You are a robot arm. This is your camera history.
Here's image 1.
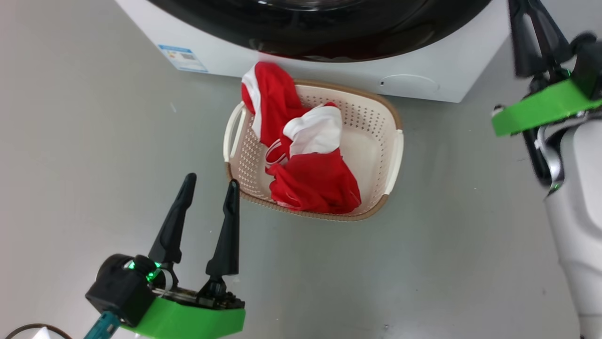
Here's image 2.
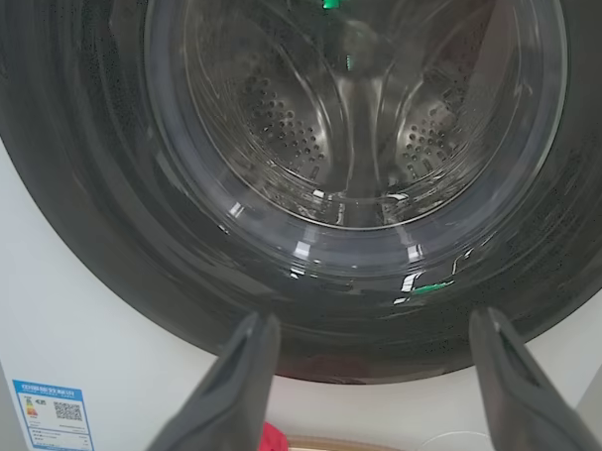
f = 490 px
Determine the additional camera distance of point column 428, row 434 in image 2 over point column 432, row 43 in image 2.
13.9 cm.
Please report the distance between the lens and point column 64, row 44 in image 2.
34.9 cm.
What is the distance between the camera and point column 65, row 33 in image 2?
34.6 cm.
